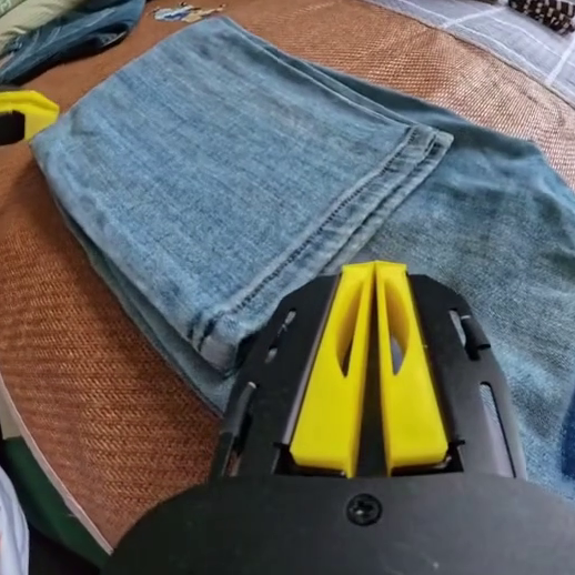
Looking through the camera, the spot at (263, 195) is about 29.5 cm away.
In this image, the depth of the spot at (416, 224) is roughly 28.0 cm.
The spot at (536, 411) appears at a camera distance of 17.7 cm.
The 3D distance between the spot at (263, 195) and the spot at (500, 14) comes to 106.9 cm.
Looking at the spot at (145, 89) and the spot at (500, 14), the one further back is the spot at (500, 14).
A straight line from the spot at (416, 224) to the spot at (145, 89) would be 41.2 cm long.
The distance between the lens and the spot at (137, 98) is 37.8 cm.
